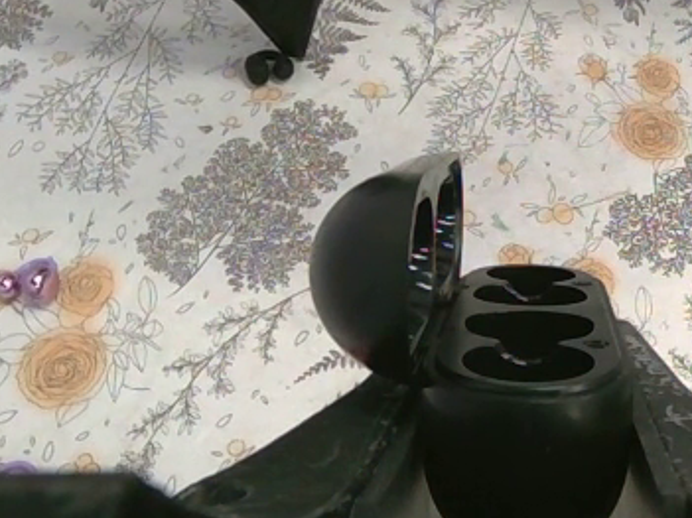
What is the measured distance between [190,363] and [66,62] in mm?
206

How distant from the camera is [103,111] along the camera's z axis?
0.504 metres

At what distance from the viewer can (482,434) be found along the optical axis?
9.2cm

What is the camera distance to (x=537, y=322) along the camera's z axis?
121 millimetres

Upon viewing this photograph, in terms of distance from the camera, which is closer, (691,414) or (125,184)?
(691,414)

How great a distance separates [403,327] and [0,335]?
37.6 cm

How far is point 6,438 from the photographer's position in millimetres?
422

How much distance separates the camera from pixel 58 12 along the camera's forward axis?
543 millimetres

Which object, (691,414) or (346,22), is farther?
(346,22)

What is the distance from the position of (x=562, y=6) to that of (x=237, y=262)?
0.828 feet

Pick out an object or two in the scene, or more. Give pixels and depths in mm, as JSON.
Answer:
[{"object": "case lid", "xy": [381, 260], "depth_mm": 112}, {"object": "black earbud", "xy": [271, 65], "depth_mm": 504}, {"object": "black charging case", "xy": [521, 412], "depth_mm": 90}]

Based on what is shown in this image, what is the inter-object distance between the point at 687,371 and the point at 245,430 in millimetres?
211

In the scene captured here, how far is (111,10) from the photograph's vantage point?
1.774 feet

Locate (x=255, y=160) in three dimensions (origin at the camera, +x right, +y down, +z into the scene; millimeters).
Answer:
(-46, -54, 479)

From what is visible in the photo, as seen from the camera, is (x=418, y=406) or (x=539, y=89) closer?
(x=418, y=406)

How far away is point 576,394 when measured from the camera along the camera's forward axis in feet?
0.299

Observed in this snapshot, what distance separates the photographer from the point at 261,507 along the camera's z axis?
7.3 cm

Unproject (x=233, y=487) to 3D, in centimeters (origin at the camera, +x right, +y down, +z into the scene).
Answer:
(-0.9, 2.0, 8.0)
